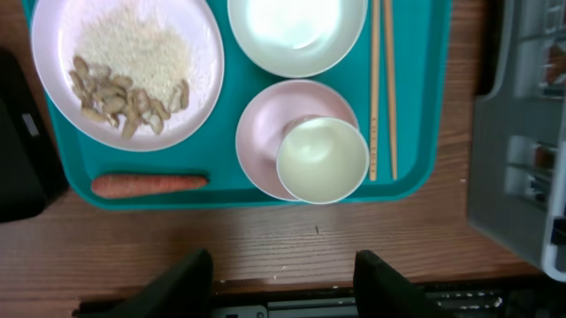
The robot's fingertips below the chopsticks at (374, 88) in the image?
Yes.
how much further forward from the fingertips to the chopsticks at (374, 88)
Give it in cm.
23.8cm from the fingertips.
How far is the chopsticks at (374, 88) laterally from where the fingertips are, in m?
Approximately 0.097m to the right.
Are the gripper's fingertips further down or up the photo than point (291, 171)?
In the photo, the gripper's fingertips appear further down.
